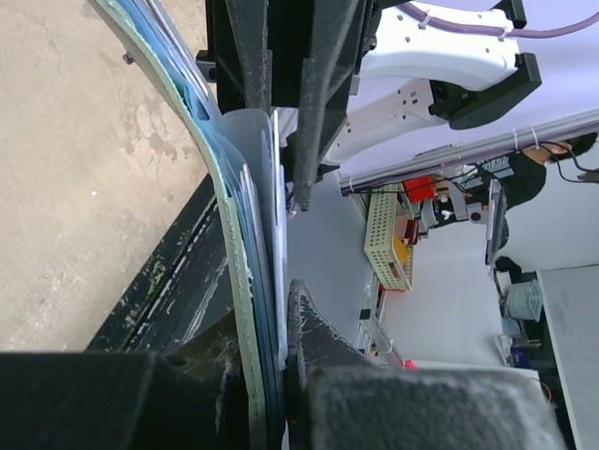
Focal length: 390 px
### I'd like to know how much farther the spot at pixel (356, 237) is than the spot at pixel (152, 225) from where the camera is. Use millimetres. Tell me briefly.
571 mm farther.

### What's the depth to the spot at pixel (36, 67)? Use millimetres. Tell me briefly.
Its depth is about 393 mm.

### In three-dimensional space, how far apart are the spot at pixel (69, 232) and the spot at pixel (152, 225)? Use millimetres. Tell me briefly.
Straight line: 106 mm.

